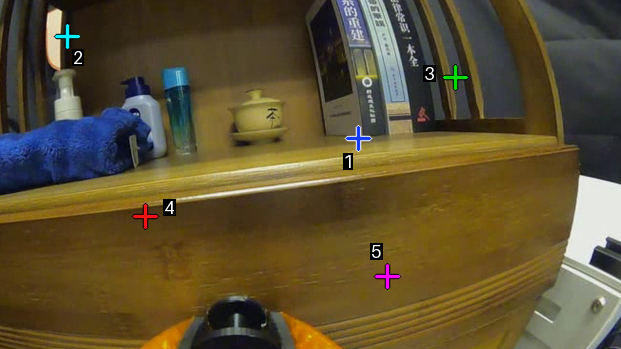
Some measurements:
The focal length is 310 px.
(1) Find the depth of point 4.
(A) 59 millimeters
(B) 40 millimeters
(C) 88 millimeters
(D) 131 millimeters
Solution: (D)
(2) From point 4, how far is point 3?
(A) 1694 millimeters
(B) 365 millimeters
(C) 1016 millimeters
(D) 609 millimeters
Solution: (B)
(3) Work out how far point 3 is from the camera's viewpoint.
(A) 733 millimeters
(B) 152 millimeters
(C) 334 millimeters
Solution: (C)
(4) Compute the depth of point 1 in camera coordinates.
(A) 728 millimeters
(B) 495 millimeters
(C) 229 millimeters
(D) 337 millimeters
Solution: (D)
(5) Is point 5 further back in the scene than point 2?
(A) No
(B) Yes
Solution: (A)
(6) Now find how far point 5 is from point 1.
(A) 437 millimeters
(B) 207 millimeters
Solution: (B)
